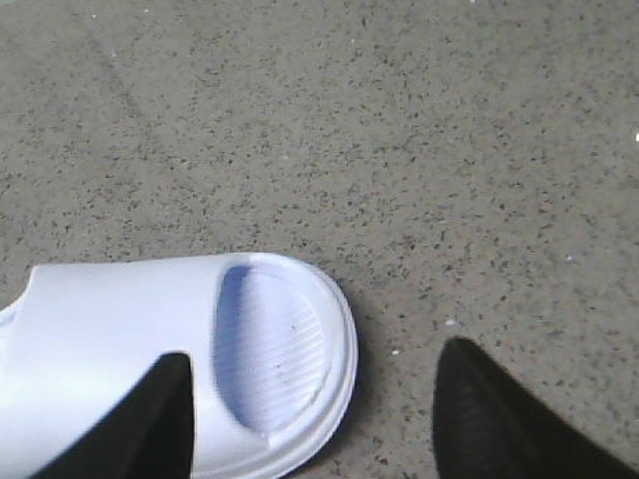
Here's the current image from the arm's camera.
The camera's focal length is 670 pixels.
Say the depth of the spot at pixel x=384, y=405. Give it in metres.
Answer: I'd say 0.253 metres.
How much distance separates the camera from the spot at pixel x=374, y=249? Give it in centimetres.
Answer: Close to 30.0 centimetres.
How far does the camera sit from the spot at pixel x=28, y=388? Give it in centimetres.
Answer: It's roughly 23.4 centimetres from the lens.
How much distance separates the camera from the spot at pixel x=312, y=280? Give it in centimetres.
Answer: That's 26.5 centimetres.
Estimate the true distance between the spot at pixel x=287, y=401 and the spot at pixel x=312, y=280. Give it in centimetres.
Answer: Looks like 4.8 centimetres.
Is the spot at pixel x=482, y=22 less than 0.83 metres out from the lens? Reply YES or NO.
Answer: YES.
